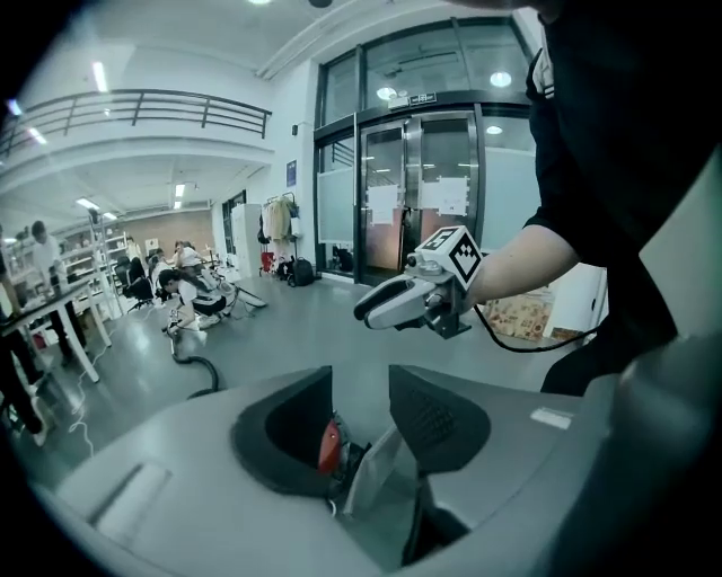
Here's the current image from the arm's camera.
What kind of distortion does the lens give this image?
Strong fisheye curving with dark corners.

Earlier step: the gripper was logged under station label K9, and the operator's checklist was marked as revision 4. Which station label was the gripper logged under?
The gripper was logged under station label K9.

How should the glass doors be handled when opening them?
Gently, by the handles.

From the camera's viewpoint, is the spot at pixel <307, 353> closer in than the clothes rack near <275, 220>?
Yes

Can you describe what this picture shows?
A fisheye view past dark gripper jaws shows a bright workshop with glass doors, a person's arm holding a device with black-and-white square markers, and several people working at the left.

